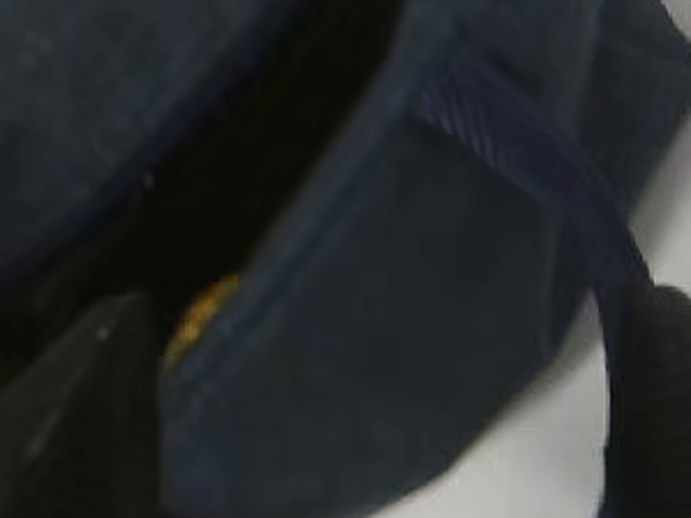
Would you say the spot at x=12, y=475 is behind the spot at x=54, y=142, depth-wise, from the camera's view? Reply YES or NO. NO
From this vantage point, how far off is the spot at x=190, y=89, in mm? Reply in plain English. The spot at x=190, y=89 sits 227 mm from the camera.
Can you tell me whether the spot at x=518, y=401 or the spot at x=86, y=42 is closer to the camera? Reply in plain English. Comparing the spot at x=518, y=401 and the spot at x=86, y=42, the smaller distance from the camera belongs to the spot at x=86, y=42.
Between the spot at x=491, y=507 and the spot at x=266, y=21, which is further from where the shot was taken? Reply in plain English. Looking at the spot at x=266, y=21 and the spot at x=491, y=507, the one further back is the spot at x=491, y=507.
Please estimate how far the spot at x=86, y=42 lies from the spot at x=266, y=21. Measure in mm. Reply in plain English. The spot at x=86, y=42 and the spot at x=266, y=21 are 41 mm apart.
